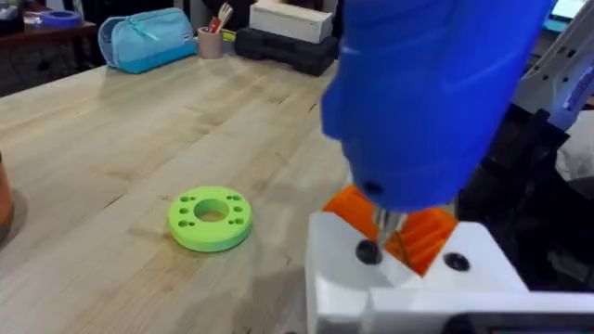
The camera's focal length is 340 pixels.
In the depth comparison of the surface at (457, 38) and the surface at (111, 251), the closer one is the surface at (457, 38).
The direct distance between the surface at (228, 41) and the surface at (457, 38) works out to 88.4 centimeters.
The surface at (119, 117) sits 53.8 centimeters from the camera.
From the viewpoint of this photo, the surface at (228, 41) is 87.6 centimeters away.
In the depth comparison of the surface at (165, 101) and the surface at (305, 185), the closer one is the surface at (305, 185).
